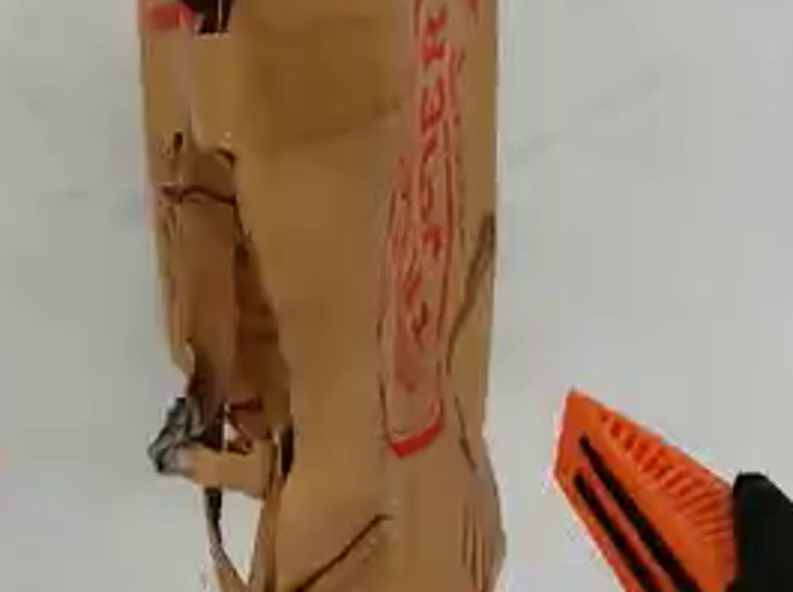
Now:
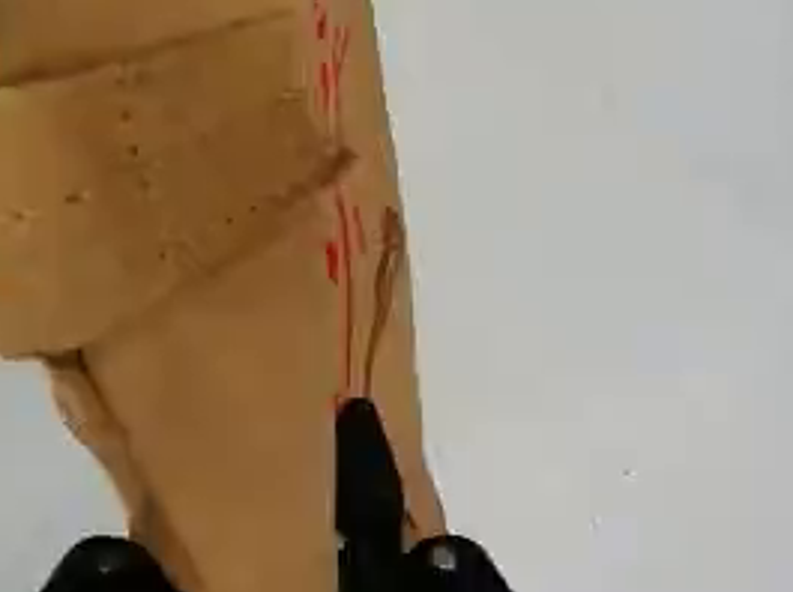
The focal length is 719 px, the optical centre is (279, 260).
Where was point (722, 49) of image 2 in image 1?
out of view
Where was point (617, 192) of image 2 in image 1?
out of view
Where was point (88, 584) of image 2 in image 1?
on the gripper
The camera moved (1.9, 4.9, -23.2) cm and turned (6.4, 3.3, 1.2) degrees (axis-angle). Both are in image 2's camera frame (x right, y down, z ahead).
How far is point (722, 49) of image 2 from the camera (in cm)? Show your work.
Match in image 1: out of view, so can't triangulate
Depth ≈ 68.8 cm
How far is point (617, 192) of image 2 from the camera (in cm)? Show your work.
Match in image 1: out of view, so can't triangulate
Depth ≈ 70.0 cm
